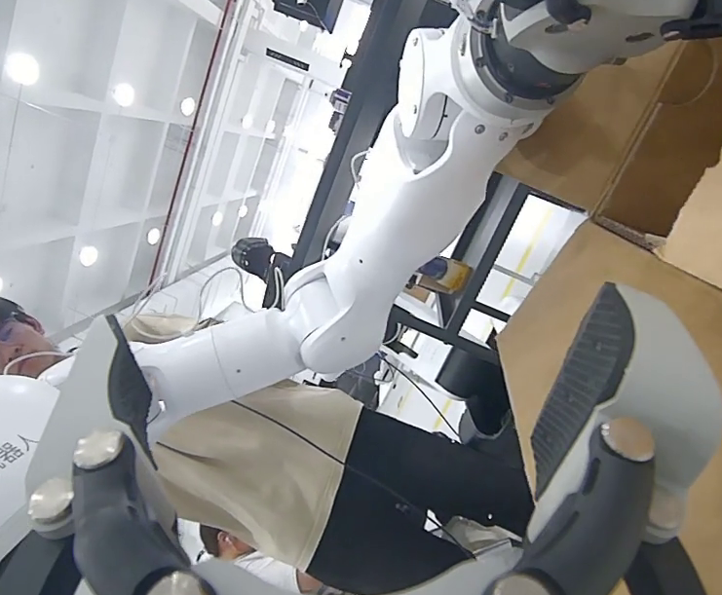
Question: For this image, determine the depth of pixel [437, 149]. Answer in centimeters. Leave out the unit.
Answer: 35.0

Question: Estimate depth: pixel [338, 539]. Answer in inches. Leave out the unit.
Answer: 34.6

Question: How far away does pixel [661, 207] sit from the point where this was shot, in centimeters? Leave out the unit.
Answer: 35.5

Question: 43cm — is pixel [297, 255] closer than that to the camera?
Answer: No.

